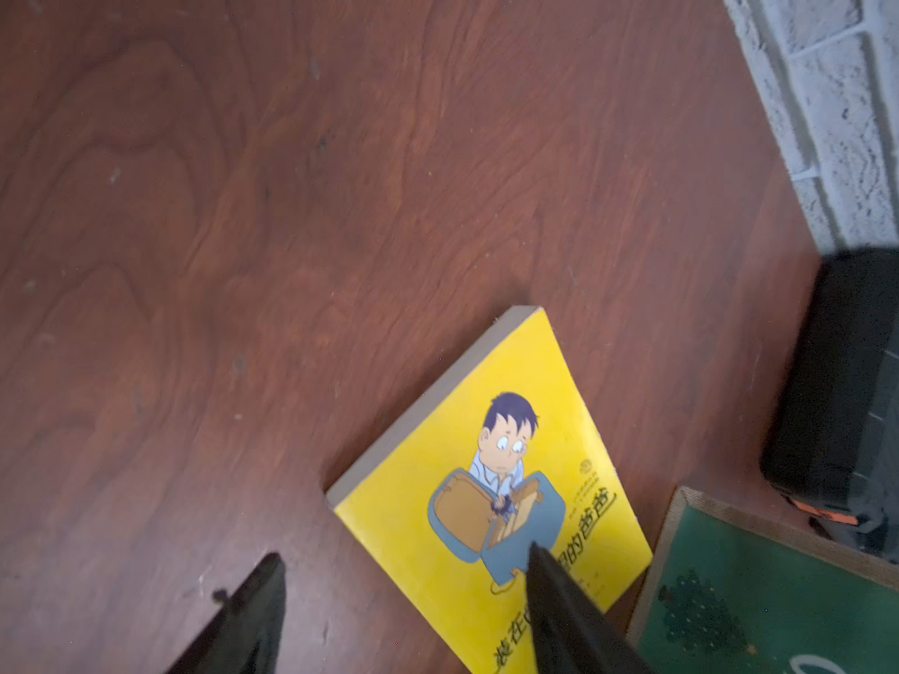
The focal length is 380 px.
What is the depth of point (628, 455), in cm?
29.3
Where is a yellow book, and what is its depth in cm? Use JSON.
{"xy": [487, 476], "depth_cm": 20.2}
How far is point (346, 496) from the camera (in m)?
0.17
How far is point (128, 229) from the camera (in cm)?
13.0
